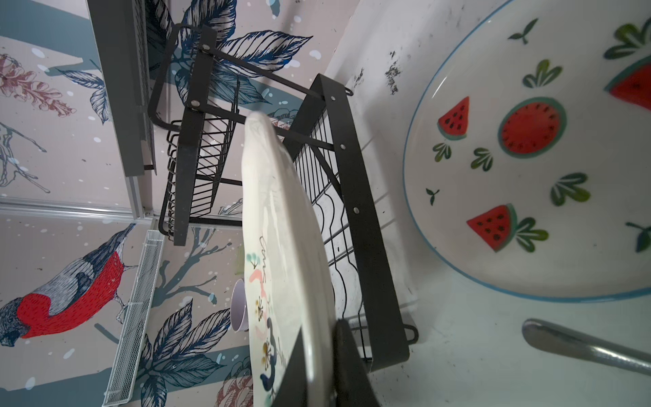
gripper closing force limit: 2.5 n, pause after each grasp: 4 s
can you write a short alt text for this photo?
a gripper holds a plate near a black dish rack on a pale counter, with patterned wallpaper behind.
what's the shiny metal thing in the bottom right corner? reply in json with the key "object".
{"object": "cutlery handle"}
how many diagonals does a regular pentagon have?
a regular pentagon has five diagonals.
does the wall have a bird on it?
yes, there's a bird with a red breast in the wall pattern.
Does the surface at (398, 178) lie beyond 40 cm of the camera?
No
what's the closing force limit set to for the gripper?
2.5 n
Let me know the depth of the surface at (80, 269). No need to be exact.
73 cm
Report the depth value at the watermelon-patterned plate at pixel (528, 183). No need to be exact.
16 cm
